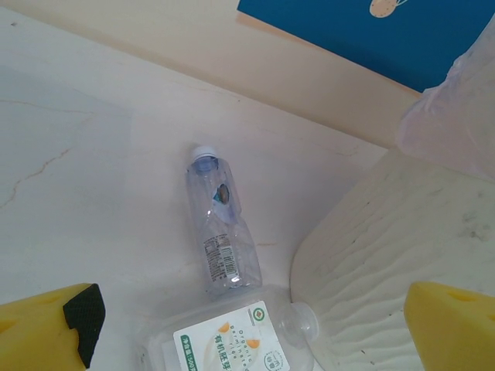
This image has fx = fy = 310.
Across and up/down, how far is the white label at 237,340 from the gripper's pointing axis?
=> left 11 mm, down 152 mm
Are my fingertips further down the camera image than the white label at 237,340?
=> no
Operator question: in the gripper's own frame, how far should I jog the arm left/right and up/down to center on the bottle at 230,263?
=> left 19 mm, down 120 mm
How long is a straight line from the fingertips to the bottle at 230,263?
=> ~200 mm
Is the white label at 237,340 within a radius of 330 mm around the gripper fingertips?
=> yes
